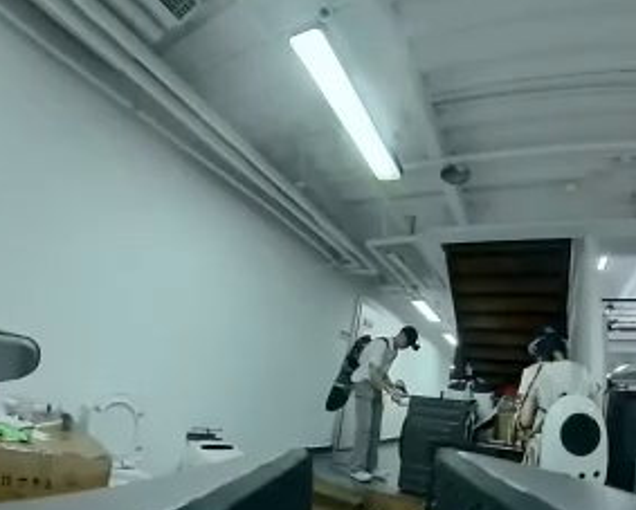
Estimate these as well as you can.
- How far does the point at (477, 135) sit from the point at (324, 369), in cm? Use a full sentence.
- The point at (477, 135) lies at a distance from the point at (324, 369) of about 301.0 centimetres.
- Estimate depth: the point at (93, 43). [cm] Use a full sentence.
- Along the camera's viewing axis, the point at (93, 43) is 162.8 centimetres out.
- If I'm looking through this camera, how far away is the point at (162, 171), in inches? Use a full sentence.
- From the viewpoint of this photo, the point at (162, 171) is 94.5 inches away.
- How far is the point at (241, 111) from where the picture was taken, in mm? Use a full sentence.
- Along the camera's viewing axis, the point at (241, 111) is 2548 millimetres out.
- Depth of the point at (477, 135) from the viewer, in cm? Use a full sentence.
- In camera coordinates, the point at (477, 135) has a depth of 223.8 centimetres.
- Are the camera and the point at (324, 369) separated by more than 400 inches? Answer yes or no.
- No
